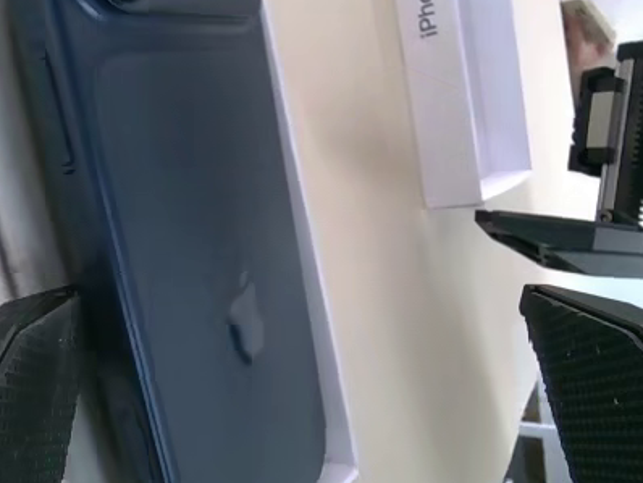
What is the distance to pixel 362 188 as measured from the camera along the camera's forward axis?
254 mm

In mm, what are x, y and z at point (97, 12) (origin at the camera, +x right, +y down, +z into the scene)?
(-34, -35, 93)

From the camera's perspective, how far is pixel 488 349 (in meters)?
0.378

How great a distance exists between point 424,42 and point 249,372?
8.02 inches

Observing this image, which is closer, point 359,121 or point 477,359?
point 359,121

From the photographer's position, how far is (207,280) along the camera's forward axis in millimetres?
116

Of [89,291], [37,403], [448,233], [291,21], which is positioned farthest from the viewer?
[448,233]

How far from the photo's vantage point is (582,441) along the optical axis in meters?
0.088

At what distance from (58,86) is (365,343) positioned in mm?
183

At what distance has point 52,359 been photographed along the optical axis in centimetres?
7.9

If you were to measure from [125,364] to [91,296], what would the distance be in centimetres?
1.2

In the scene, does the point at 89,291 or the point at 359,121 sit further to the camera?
the point at 359,121

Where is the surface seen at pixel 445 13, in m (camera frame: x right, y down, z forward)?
(0.053, -0.099, 0.283)

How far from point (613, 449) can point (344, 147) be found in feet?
0.569

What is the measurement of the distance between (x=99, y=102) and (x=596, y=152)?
0.190 meters

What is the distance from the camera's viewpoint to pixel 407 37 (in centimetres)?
28.8

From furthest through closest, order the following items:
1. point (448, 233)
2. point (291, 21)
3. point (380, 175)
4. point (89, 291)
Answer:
point (448, 233), point (380, 175), point (291, 21), point (89, 291)

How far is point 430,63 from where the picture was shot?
0.948 ft

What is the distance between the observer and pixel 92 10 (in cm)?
9.3

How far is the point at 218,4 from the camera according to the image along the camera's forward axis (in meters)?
0.131

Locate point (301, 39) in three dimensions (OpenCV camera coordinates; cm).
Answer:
(-0.7, -6.8, 21.5)

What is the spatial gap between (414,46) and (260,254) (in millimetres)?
180

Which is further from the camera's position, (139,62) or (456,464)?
(456,464)
